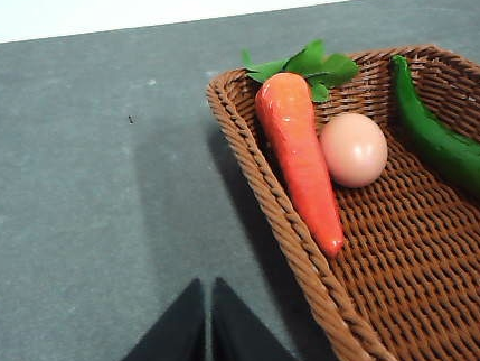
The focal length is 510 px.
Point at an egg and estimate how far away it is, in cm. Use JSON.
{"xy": [355, 148], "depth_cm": 32.3}
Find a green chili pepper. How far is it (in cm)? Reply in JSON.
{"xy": [462, 153], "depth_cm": 32.6}
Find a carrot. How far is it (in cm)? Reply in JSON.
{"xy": [299, 153], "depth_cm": 31.9}
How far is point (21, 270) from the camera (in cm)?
31.6
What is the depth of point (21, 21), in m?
0.682
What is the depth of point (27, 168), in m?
0.418
